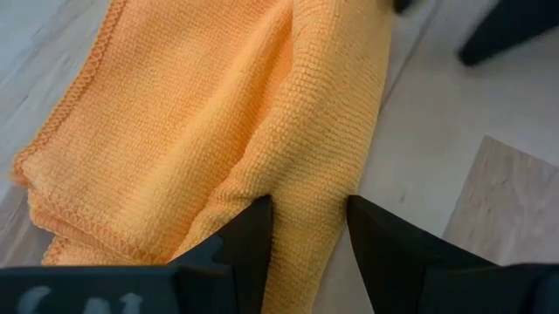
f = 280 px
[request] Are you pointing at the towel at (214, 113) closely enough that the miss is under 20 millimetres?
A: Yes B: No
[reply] B
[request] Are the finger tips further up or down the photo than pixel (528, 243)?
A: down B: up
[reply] B
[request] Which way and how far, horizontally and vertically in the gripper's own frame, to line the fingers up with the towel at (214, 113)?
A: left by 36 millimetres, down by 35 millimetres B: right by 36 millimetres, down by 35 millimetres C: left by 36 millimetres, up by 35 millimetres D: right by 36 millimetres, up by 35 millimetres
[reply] C
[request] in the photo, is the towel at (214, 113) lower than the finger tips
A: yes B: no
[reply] B
